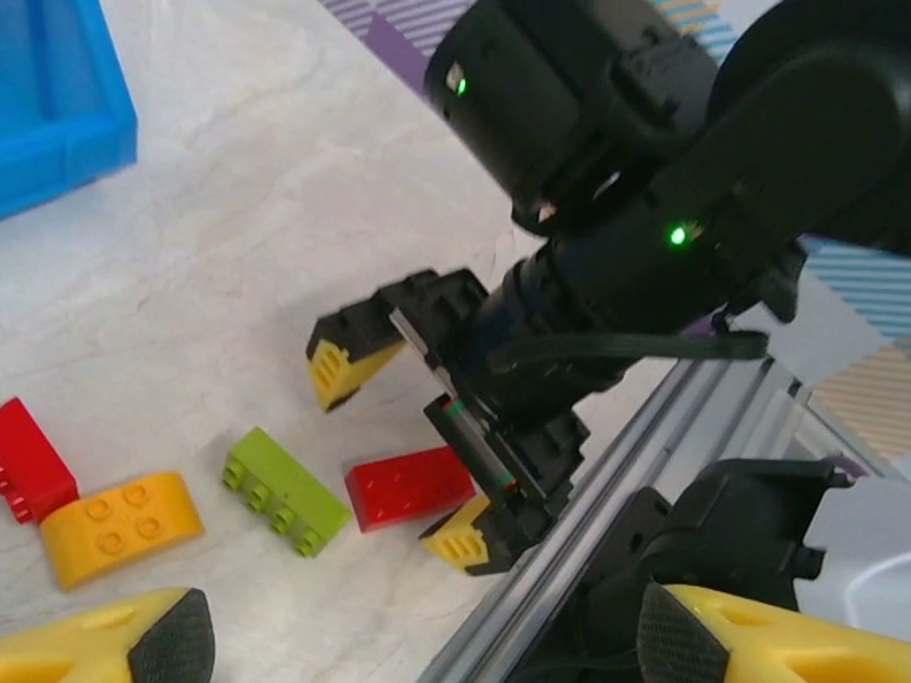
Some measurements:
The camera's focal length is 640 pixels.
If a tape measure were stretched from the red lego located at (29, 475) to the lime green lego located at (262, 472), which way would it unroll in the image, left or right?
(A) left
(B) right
(B)
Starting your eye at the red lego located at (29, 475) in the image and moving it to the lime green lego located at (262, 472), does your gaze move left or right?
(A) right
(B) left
(A)
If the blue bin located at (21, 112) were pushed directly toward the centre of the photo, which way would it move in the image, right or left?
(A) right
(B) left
(A)
